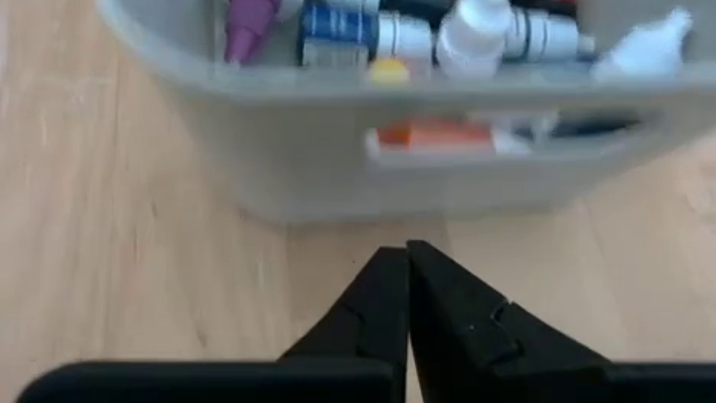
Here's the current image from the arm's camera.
What's the range from the camera to pixel x=603, y=200? Use cm.
16.2 centimeters
What's the range from the camera to pixel x=56, y=93? Use cm.
15.0 centimeters
What's the range from the camera to pixel x=53, y=106? Use cm.
14.8 centimeters
What's the range from the camera to pixel x=126, y=94? Use cm.
15.3 centimeters
What's the range from the camera to pixel x=360, y=120? Use cm.
9.0 centimeters
What's the range from the camera to pixel x=609, y=239? Use cm.
15.7 centimeters
I'm checking: pixel x=646, y=5 further than 6.7 centimeters from the camera? Yes or no?
yes
what's the real distance pixel x=646, y=5 to pixel x=53, y=106
Use cm.
18.3 centimeters
